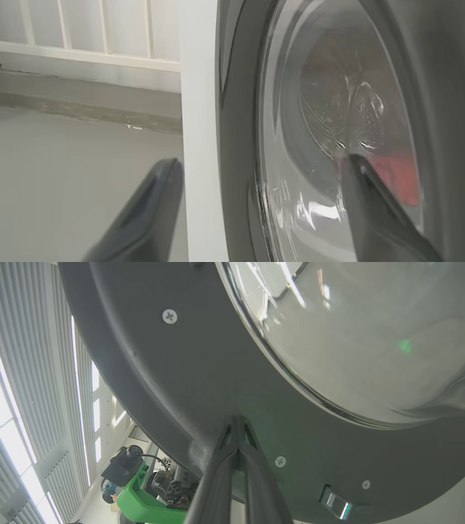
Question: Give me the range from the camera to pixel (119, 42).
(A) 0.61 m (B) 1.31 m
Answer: (B) 1.31 m

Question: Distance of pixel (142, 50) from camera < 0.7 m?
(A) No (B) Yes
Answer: (A) No

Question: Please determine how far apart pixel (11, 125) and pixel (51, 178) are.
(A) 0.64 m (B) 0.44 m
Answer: (B) 0.44 m

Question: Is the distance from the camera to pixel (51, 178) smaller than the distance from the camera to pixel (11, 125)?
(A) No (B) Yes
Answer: (B) Yes

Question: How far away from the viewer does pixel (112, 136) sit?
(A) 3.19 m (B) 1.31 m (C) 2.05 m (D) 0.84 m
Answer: (B) 1.31 m

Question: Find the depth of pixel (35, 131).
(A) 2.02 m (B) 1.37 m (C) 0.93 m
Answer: (B) 1.37 m

